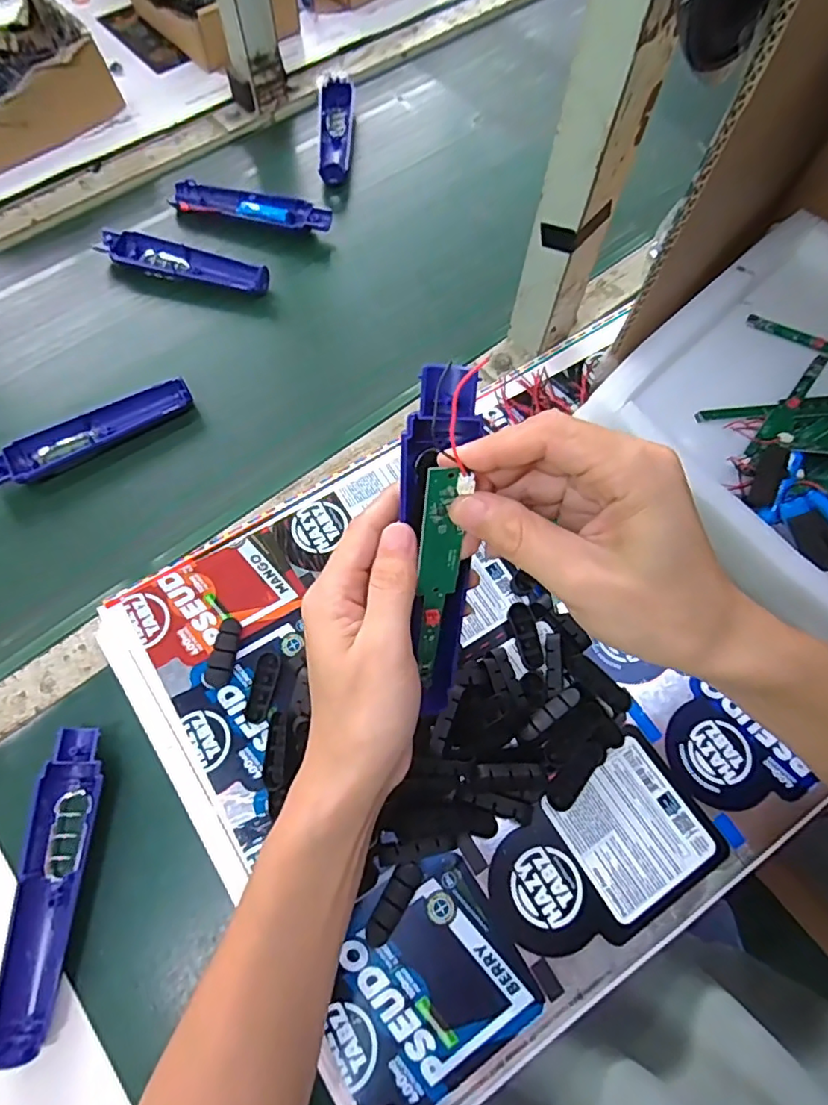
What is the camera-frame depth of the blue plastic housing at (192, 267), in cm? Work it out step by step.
Edge pixels: (100, 242), (269, 287)
True size across the line of sight ~ 17.1 cm
Size in pixels = sqrt((269 - 100)**2 + (287 - 242)**2) = 175 px
Focal length ~ 570 px
Depth = focal length * true size / size in pixels = 570 * 17.1 / 175 = 55.7 cm
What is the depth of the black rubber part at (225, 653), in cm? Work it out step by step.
Edge pixels: (232, 617), (214, 689)
True size across the line of sight ~ 5.2 cm
Size in pixels = sqrt((232 - 214)**2 + (689 - 617)**2) = 74 px
Depth = focal length * true size / size in pixels = 570 * 5.2 / 74 = 40.1 cm
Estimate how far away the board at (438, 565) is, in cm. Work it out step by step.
Edge pixels: (448, 468), (425, 692)
True size across the line of sight ~ 10.6 cm
Size in pixels = sqrt((448 - 425)**2 + (692 - 468)**2) = 225 px
Depth = focal length * true size / size in pixels = 570 * 10.6 / 225 = 26.9 cm
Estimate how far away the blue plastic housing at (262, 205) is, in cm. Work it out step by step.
Edge pixels: (173, 194), (332, 221)
True size across the line of sight ~ 16.7 cm
Size in pixels = sqrt((332 - 173)**2 + (221 - 194)**2) = 161 px
Depth = focal length * true size / size in pixels = 570 * 16.7 / 161 = 59.1 cm
